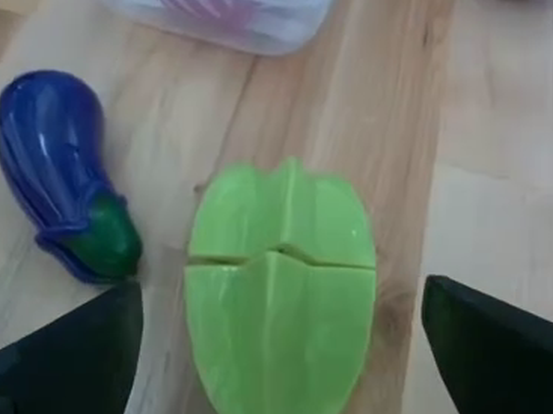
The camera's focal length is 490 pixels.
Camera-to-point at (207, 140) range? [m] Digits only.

0.182

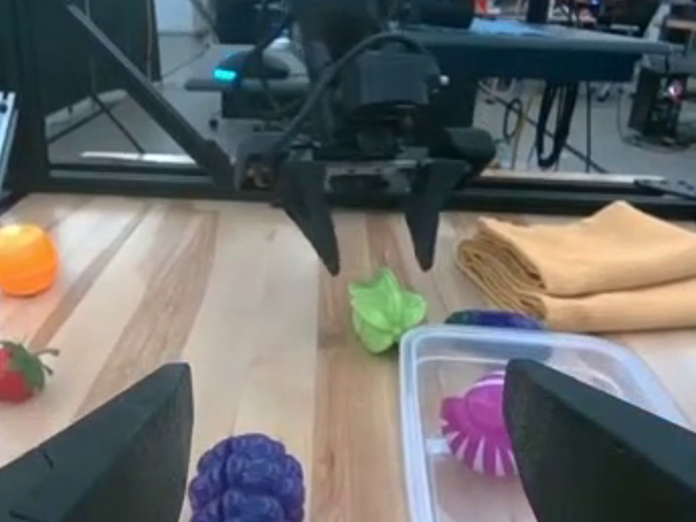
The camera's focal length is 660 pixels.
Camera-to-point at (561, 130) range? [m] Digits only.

1.524

